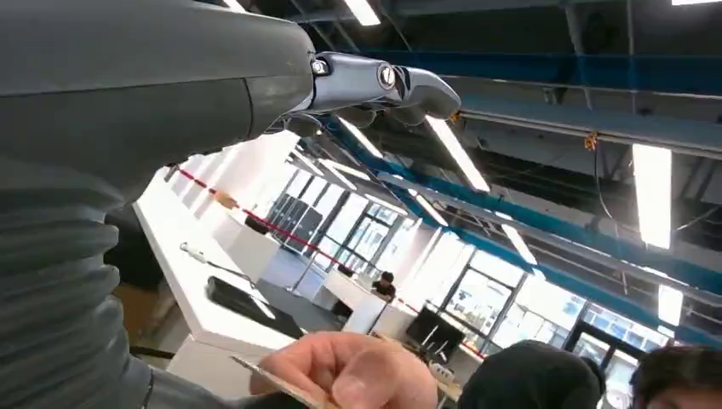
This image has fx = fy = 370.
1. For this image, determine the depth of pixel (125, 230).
around 66.0 cm
